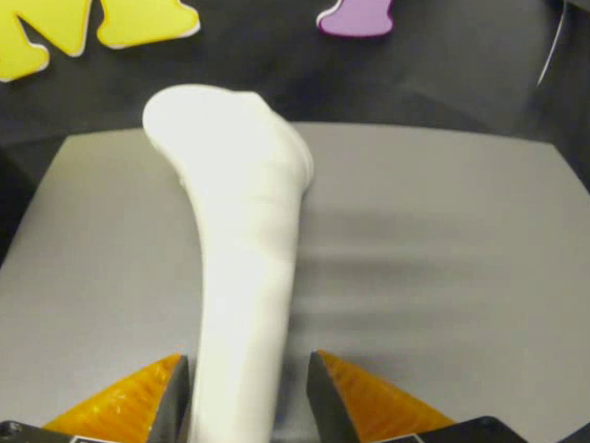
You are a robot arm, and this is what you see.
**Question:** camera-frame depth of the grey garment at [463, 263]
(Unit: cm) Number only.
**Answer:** 17.8

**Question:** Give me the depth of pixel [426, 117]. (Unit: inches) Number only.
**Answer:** 26.2

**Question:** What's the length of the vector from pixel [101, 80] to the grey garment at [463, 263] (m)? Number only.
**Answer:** 0.571

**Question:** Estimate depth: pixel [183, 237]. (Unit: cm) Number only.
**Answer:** 17.6

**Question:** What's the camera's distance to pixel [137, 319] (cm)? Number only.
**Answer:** 14.2

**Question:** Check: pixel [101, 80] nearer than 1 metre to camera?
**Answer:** Yes.

